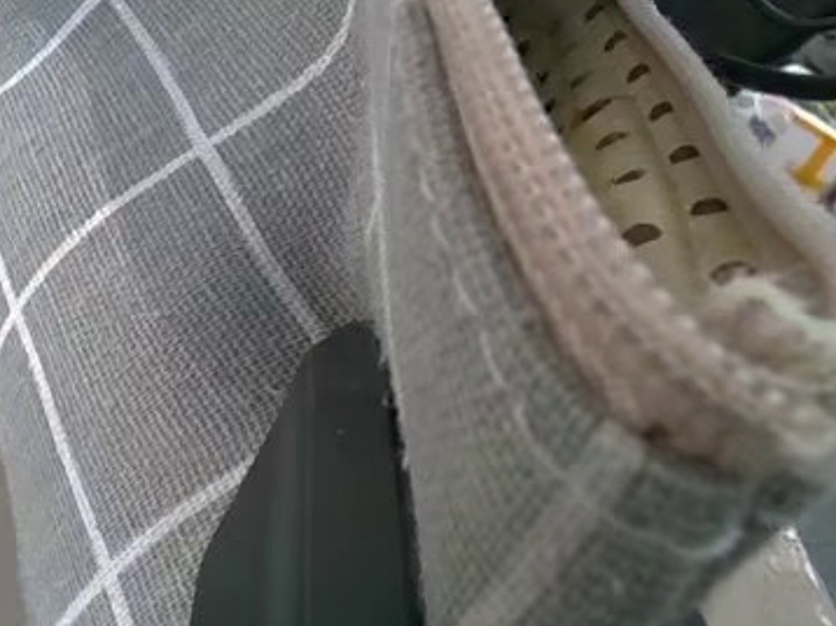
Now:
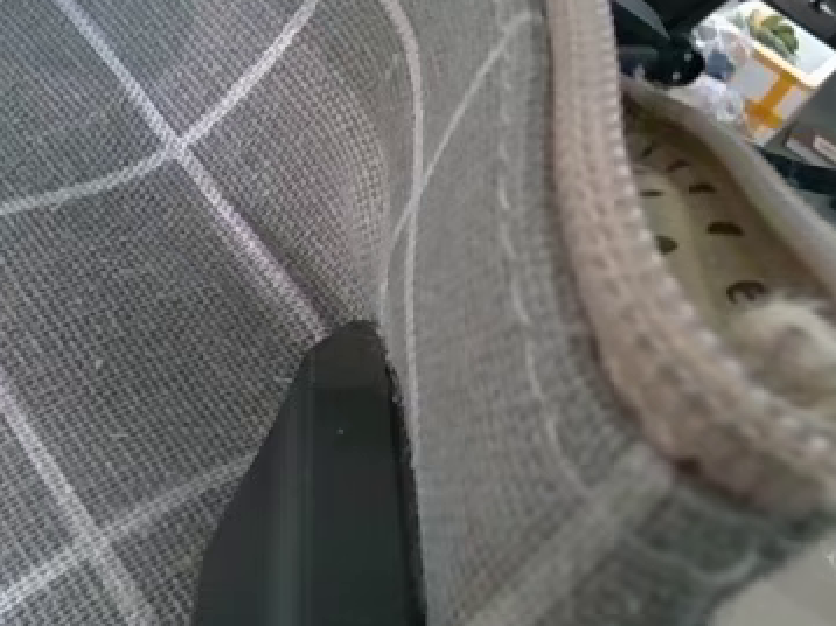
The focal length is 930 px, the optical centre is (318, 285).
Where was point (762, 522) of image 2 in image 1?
on the gripper
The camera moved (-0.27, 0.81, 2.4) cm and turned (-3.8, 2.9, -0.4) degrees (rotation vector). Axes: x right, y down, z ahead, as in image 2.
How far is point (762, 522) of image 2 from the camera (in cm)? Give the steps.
Same point in image 1: it moves with the camera, so can't triangulate
Depth by eye ≈ 6.2 cm
